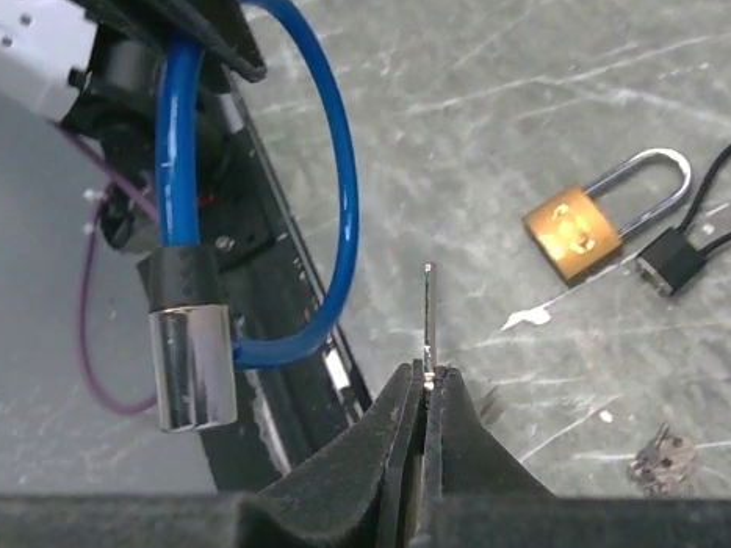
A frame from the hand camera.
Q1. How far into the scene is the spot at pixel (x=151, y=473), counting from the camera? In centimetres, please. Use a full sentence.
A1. The spot at pixel (x=151, y=473) is at a depth of 51.3 centimetres.

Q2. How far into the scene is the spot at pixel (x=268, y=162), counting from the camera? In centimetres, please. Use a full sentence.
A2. The spot at pixel (x=268, y=162) is at a depth of 57.9 centimetres.

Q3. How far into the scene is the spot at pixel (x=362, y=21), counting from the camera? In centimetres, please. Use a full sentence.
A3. The spot at pixel (x=362, y=21) is at a depth of 59.5 centimetres.

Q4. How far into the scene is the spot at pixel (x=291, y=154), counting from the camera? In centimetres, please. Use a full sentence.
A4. The spot at pixel (x=291, y=154) is at a depth of 57.3 centimetres.

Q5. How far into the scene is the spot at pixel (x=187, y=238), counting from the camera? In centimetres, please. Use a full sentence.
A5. The spot at pixel (x=187, y=238) is at a depth of 23.2 centimetres.

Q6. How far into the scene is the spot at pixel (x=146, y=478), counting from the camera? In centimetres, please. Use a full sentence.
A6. The spot at pixel (x=146, y=478) is at a depth of 51.3 centimetres.

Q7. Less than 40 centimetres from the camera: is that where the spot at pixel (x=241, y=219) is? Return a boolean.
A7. false

